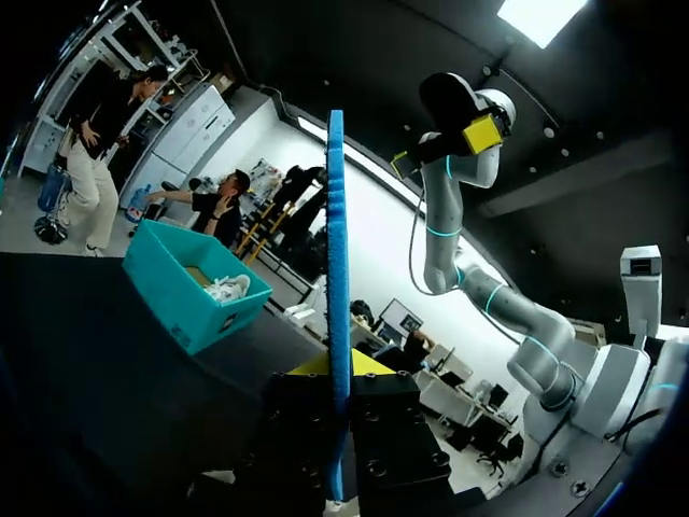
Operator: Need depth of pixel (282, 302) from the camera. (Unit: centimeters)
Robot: 320.5 cm.
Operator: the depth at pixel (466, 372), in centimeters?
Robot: 311.7 cm.
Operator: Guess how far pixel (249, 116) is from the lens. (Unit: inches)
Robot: 105.9 in.
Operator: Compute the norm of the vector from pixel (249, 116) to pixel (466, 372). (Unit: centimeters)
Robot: 536.2 cm.
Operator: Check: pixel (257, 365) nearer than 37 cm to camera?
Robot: No.
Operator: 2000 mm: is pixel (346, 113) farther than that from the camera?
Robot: Yes.
